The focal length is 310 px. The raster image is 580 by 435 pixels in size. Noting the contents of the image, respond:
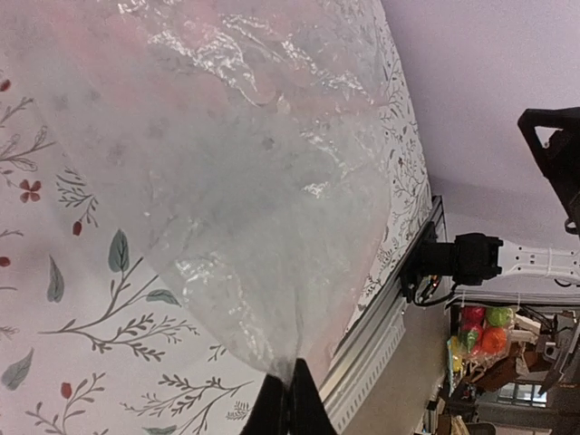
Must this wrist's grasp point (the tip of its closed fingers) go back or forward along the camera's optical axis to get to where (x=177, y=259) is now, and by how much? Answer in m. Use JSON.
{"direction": "forward", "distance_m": 0.107}

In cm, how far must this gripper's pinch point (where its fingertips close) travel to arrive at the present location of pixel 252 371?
17.5

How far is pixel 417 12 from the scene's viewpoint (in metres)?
0.528

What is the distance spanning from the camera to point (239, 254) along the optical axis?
24.1 centimetres

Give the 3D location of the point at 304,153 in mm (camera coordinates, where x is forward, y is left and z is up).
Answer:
(306, -17, 60)

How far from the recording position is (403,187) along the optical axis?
502mm

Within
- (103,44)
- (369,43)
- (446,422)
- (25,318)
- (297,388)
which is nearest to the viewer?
(297,388)

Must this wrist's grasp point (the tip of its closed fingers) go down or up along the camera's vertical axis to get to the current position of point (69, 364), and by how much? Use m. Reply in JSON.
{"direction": "down", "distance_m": 0.038}

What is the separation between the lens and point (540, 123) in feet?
0.524

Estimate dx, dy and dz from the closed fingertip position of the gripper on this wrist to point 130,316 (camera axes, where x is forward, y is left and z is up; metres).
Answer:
(0.078, 0.099, -0.014)

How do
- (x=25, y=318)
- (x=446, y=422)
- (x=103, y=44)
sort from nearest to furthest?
(x=25, y=318), (x=103, y=44), (x=446, y=422)

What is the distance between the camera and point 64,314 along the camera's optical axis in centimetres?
14.1

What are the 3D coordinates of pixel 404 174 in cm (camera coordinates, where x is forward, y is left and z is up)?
(50.8, -20.4, 6.8)

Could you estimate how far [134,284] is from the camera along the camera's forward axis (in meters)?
0.176

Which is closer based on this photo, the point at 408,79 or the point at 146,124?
the point at 146,124

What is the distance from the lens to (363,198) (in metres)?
0.390

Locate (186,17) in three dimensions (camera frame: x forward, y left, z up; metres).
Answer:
(0.205, 0.081, 0.157)

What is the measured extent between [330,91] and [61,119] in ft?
0.956

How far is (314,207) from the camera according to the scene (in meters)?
0.316

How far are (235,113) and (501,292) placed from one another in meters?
0.790

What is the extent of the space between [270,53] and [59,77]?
0.198m

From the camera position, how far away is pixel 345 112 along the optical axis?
1.215 feet

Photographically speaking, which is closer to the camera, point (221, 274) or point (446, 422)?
point (221, 274)

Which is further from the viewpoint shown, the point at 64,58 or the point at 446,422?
the point at 446,422

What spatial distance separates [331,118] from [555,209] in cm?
58.1

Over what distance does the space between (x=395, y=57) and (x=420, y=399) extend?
2.528ft

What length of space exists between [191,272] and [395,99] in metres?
0.467
